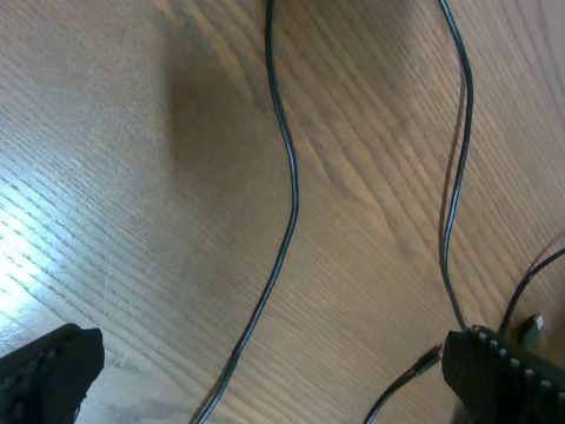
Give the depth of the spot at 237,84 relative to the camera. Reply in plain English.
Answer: I'd estimate 9.3 inches.
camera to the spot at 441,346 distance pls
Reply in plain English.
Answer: It's about 13.9 inches away.
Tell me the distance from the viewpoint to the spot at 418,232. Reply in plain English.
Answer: Maybe 12.4 inches.
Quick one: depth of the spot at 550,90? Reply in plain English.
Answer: Depth: 13.3 inches.
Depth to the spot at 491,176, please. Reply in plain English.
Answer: Looks like 13.0 inches.
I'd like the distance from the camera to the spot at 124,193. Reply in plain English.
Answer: Roughly 8.9 inches from the viewpoint.
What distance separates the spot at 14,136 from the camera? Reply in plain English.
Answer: It's 7.9 inches away.
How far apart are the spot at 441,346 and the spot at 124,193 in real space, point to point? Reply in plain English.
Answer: 12.0 inches
